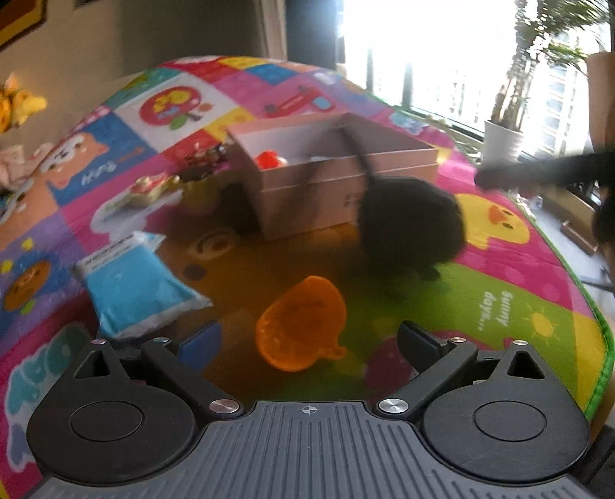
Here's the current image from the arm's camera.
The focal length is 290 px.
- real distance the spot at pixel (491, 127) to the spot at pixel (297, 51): 1269 millimeters.
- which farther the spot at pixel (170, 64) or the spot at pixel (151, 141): The spot at pixel (170, 64).
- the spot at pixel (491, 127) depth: 1417 millimeters.
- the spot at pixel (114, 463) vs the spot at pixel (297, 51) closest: The spot at pixel (114, 463).
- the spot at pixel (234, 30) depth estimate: 974 millimeters.
